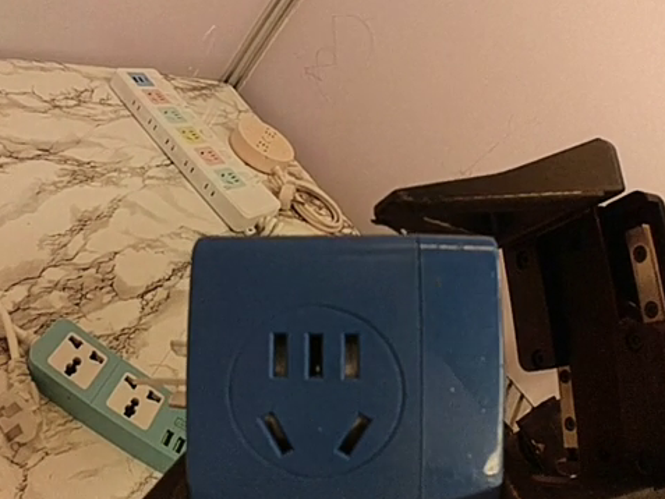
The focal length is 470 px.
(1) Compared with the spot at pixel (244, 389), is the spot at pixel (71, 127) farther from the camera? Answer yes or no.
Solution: Yes.
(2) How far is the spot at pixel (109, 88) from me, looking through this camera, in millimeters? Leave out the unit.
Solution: 588
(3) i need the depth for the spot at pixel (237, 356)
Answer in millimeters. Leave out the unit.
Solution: 81
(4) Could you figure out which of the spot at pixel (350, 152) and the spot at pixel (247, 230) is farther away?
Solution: spot at pixel (350, 152)
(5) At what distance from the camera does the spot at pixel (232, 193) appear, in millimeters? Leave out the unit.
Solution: 546
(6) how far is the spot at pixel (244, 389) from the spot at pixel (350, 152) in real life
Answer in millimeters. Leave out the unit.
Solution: 722
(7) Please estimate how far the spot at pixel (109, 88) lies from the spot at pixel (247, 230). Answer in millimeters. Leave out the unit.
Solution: 297
